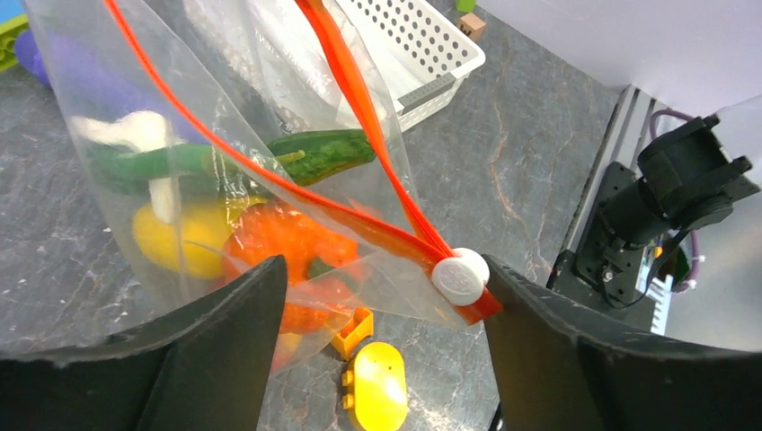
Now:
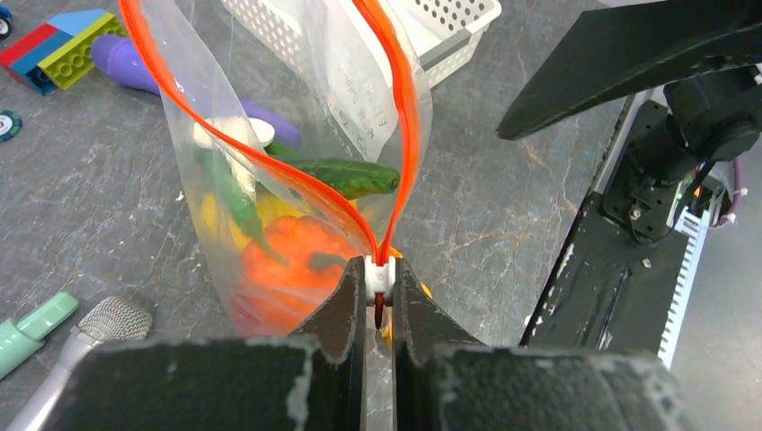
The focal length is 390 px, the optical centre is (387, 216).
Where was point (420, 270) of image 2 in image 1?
[389, 328]
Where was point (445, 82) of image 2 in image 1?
[422, 124]
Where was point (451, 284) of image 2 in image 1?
[422, 345]
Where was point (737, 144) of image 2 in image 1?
[711, 217]
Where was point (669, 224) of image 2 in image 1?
[638, 288]
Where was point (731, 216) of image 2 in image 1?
[692, 282]
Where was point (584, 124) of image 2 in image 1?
[556, 179]
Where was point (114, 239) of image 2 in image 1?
[12, 276]
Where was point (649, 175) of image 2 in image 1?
[619, 237]
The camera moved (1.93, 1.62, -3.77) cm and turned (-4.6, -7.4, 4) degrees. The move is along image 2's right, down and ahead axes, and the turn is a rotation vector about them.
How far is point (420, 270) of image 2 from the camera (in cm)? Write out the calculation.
Match in image 1: (389, 328)
Lens distortion: small
Without the rotation = (389, 328) rotated by (4.6, 7.4, -4) degrees = (446, 294)
Disparity in x = 446 - 420 = 26 px
Pixels from centre = 446 - 387 = 59 px
Depth = (focal length * move right - pixels from centre * move ahead) / disparity = (390 * 1.93 - 59 * (-3.77)) / 26 = (752.7 - (-222.43)) / 26 = 975.13 / 26 = 37.5 cm
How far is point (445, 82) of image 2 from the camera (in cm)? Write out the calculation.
Match in image 1: (422, 124)
Lens distortion: small
Without the rotation = (422, 124) rotated by (4.6, 7.4, -4) degrees = (467, 84)
Disparity in x = 467 - 445 = 22 px
Pixels from centre = 467 - 387 = 80 px
Depth = (focal length * move right - pixels from centre * move ahead) / disparity = (390 * 1.93 - 80 * (-3.77)) / 22 = (752.7 - (-301.6)) / 22 = 1054.3 / 22 = 47.9 cm
